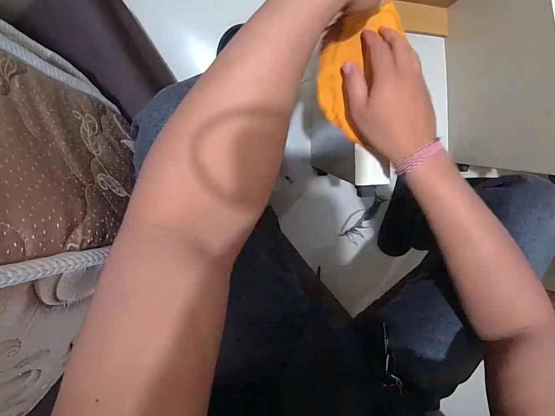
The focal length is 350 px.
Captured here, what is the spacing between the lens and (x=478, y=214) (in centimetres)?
30.5

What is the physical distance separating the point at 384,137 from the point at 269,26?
16.4cm

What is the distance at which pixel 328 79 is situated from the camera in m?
0.385

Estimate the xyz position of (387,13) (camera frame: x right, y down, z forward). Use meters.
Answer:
(0.130, -0.240, 0.364)

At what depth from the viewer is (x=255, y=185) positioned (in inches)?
9.57

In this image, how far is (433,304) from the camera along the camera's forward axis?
40.8cm

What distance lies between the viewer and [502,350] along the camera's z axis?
0.269 metres

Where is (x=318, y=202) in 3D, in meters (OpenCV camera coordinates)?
(0.097, -0.013, 0.824)

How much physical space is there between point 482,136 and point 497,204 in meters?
0.361

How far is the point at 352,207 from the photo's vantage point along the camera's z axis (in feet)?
2.665

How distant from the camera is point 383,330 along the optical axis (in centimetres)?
44.3

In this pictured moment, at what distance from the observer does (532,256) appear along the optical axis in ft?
1.120

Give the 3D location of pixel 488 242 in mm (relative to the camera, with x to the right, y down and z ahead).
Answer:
(204, 39, 296)

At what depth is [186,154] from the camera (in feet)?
0.715
